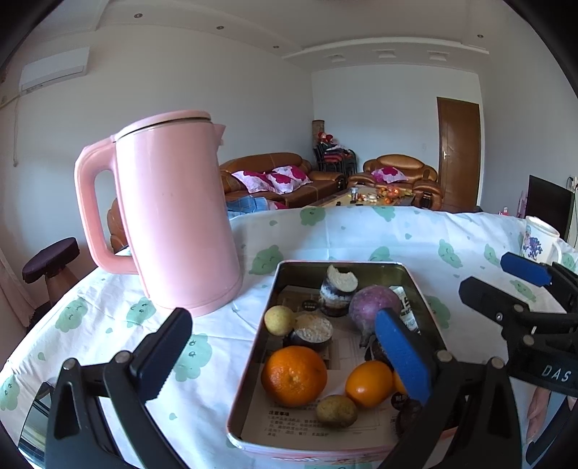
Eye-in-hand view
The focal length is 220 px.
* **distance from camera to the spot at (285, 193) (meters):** 2.51
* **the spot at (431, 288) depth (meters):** 0.25
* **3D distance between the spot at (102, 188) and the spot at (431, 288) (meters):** 2.43
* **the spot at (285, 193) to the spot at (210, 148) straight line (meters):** 2.35
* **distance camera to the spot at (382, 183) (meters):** 2.98
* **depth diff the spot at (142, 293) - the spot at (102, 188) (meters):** -1.27
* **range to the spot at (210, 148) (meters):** 0.22
